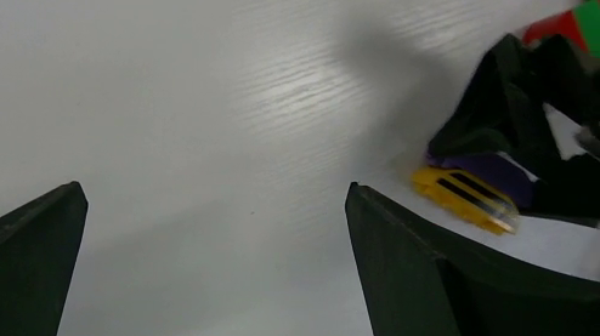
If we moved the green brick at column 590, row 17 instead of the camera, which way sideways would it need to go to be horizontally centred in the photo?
left
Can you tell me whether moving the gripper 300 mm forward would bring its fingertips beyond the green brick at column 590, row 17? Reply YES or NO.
YES
